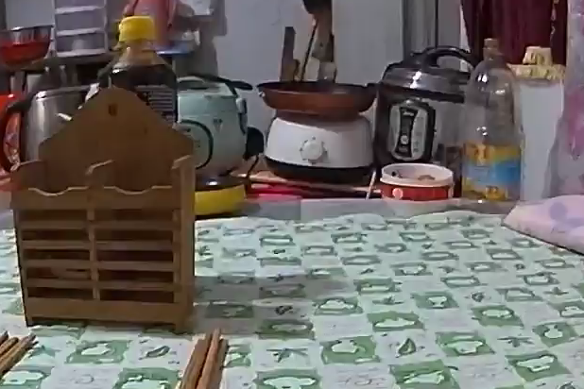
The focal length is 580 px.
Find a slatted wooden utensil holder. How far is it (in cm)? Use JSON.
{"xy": [104, 206], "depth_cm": 45.6}
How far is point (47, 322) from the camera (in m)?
0.491
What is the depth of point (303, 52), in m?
2.535
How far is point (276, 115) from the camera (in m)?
1.176
